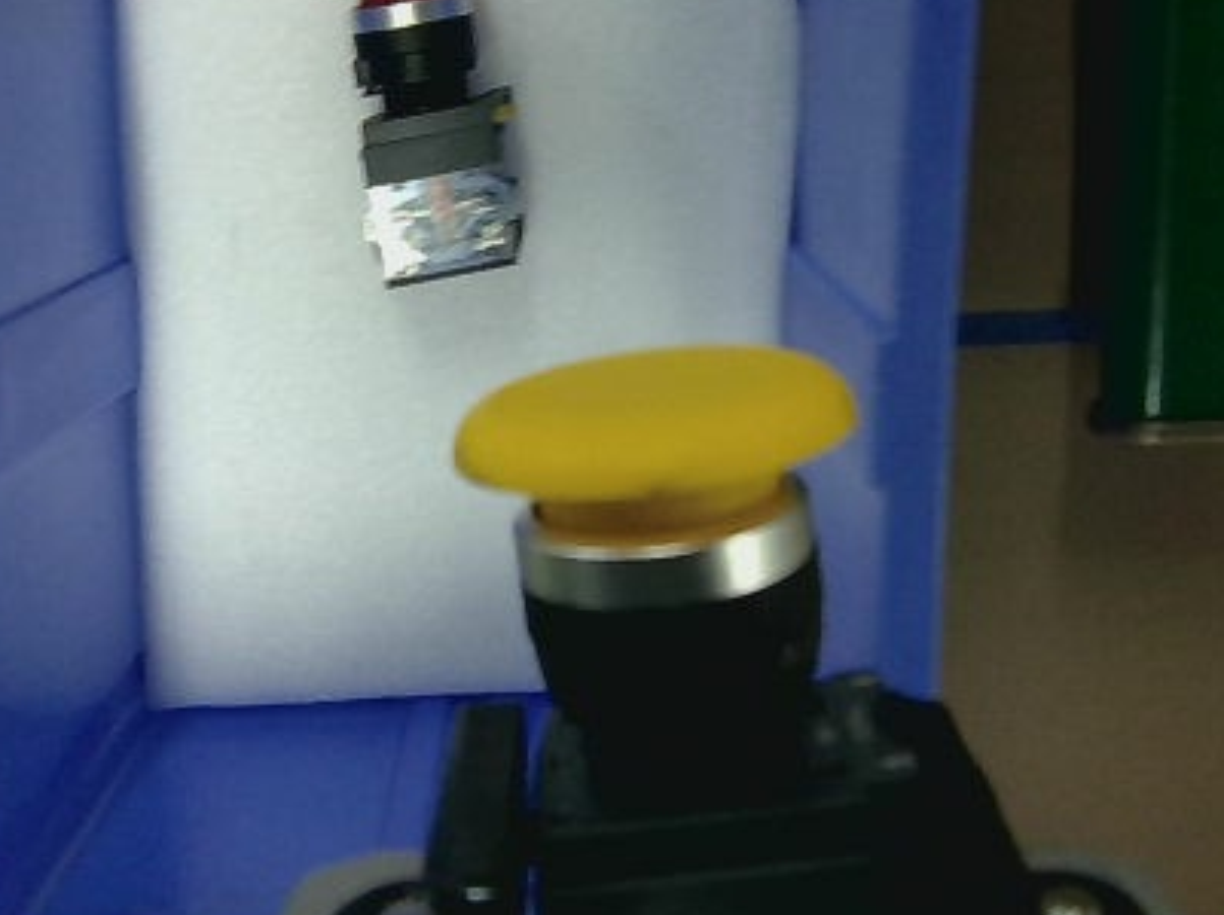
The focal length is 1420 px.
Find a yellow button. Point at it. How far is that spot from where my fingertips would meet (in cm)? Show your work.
Where the fingertips would meet: at (719, 784), depth ≈ 16.0 cm
Yellow button: at (679, 425), depth ≈ 13.8 cm
Ahead = object depth − fingertip depth = 13.8 − 16.0 = -2.2 cm
Right of the fingertips ≈ -0.6 cm
Down from the fingertips ≈ -4.3 cm
Total distance = √(ahead² + right² + down²) = √((-2.2)² + (-0.6)² + (-4.3)²) = 4.9 cm
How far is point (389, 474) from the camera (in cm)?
37.5
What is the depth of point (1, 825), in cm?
29.0
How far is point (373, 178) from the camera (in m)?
0.33
